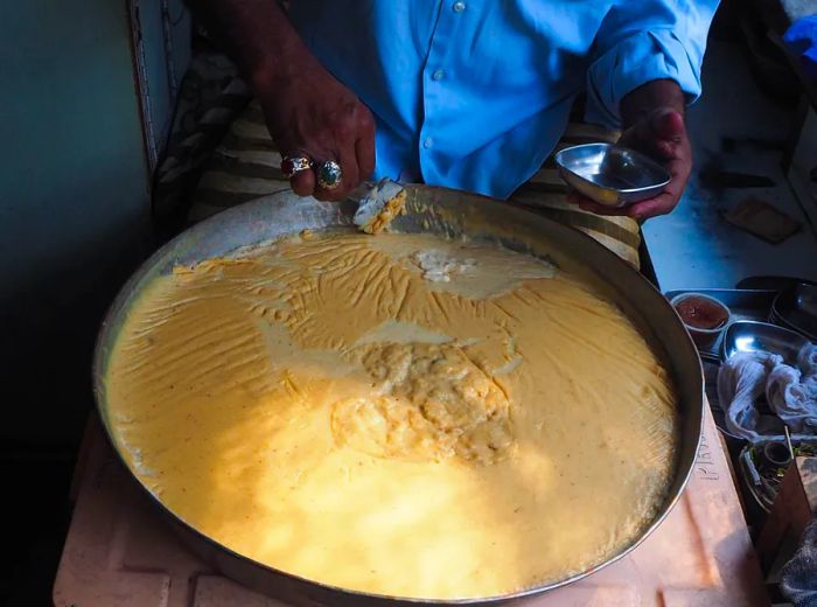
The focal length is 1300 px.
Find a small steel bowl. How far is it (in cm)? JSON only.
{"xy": [610, 173], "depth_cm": 132.6}
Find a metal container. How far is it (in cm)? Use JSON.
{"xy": [439, 223], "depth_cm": 134.8}
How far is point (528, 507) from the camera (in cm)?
107.9
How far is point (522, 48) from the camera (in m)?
1.384
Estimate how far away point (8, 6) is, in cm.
123.1
